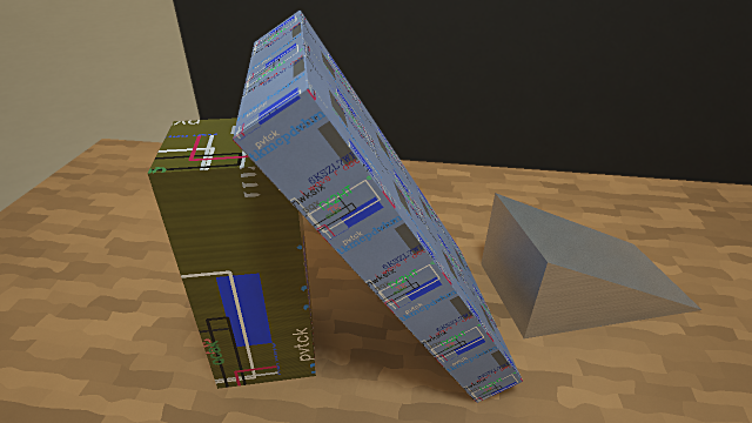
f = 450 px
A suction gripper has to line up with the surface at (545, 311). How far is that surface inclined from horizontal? 90°
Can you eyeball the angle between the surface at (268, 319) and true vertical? 0°
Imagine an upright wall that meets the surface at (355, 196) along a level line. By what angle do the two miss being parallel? 0°
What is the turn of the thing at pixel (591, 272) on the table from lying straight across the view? 11°
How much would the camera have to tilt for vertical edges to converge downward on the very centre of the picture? 55°
